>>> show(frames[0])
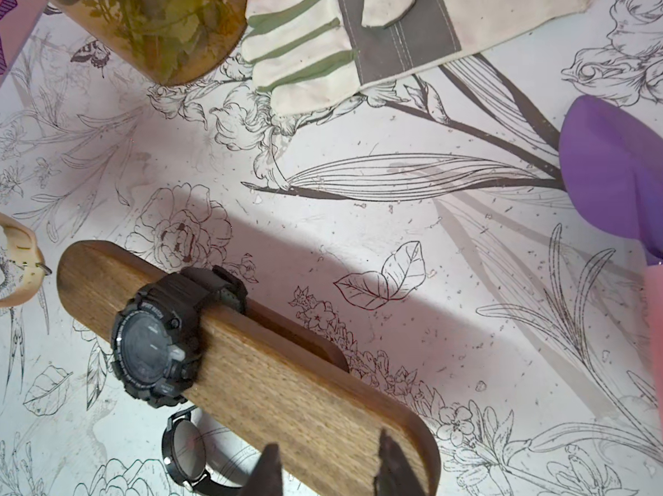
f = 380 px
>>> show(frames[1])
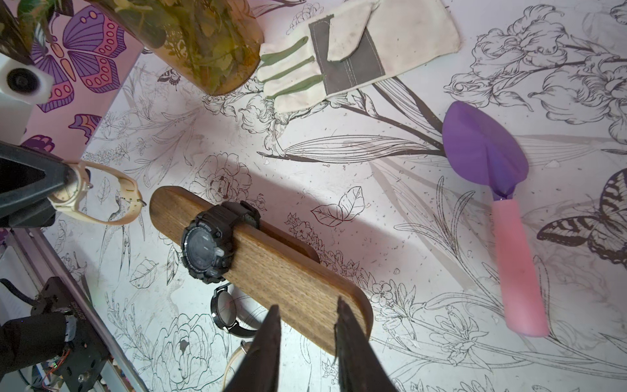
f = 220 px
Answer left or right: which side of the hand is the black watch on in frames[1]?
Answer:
Left
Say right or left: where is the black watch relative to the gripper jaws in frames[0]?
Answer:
Left
